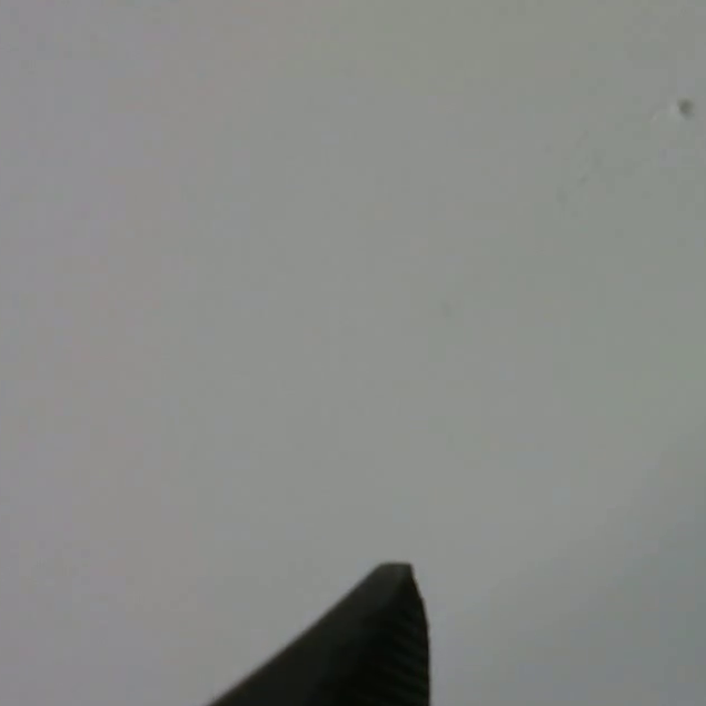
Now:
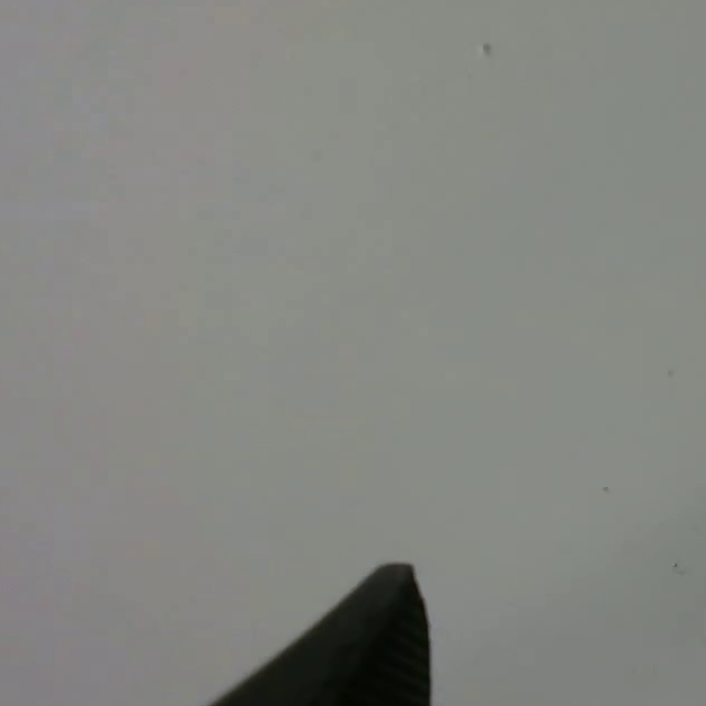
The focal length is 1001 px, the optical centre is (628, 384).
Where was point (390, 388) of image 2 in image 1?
[609, 600]
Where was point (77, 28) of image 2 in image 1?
[65, 187]
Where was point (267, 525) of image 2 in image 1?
out of view
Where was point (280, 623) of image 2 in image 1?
out of view
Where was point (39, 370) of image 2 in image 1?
[135, 641]
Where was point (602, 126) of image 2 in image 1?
out of view
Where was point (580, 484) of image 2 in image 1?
out of view
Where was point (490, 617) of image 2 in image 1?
out of view
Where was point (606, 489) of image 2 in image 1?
out of view
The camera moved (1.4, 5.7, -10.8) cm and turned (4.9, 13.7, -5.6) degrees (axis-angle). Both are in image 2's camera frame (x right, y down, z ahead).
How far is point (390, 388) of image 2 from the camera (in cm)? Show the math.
Match in image 1: (609, 600)
Lens distortion: small
Corrected for the turn = (609, 600) rotated by (-4.9, -13.7, 5.6) degrees = (334, 686)
Disparity in y = 686 - 388 = 298 px
Pixels from centre = 686 - 384 = 302 px
Depth = (focal length * move down - pixels from centre * move ahead) / disparity = (1001 * 5.7 - 302 * (-10.8)) / 298 = (5705.7 - (-3261.6)) / 298 = 8967.3 / 298 = 30.1 cm
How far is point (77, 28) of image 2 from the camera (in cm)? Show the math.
Match in image 1: (65, 187)
Lens distortion: small
Corrected for the turn = (65, 187) rotated by (-4.9, -13.7, 5.6) degrees = (-269, 171)
Disparity in x = -269 - 77 = -346 px
Pixels from centre = -269 - 628 = -897 px
Depth = (focal length * move right - pixels from centre * move ahead) / disparity = (1001 * 1.4 - (-897) * (-10.8)) / (-346) = (1401.4 - 9687.6) / (-346) = -8286.2 / (-346) = 23.9 cm
